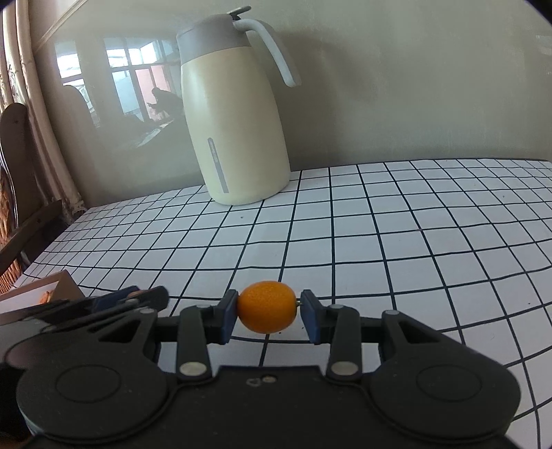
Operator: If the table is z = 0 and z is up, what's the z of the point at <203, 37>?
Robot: 23.9 centimetres
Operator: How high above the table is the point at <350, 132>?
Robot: 4.8 centimetres
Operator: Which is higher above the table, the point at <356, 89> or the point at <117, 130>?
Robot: the point at <117, 130>
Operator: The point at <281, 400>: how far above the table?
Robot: 10.1 centimetres
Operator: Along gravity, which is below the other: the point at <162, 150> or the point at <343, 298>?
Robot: the point at <343, 298>
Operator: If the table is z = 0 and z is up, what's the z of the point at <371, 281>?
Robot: 0.0 centimetres
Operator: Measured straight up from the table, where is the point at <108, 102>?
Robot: 23.3 centimetres
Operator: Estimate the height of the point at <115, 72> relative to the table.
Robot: 29.2 centimetres
